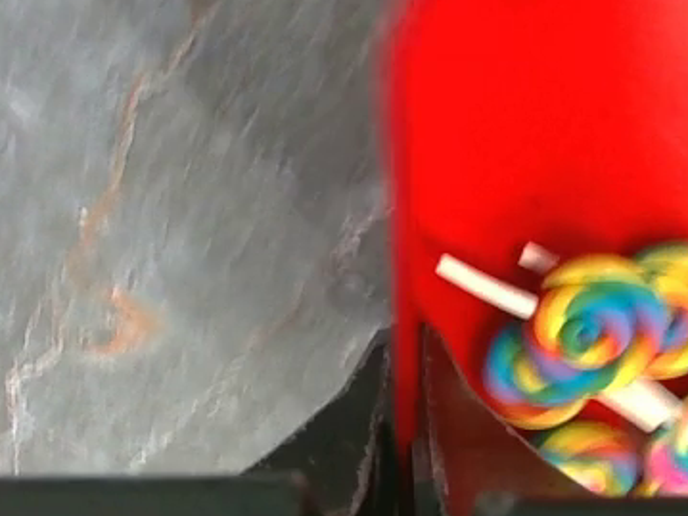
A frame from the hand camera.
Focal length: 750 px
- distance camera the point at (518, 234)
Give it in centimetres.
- Around 14cm.
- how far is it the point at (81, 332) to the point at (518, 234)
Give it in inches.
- Around 4in.
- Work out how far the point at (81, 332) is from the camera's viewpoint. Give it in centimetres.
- Around 16cm.
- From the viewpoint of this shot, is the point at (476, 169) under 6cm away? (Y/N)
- N.
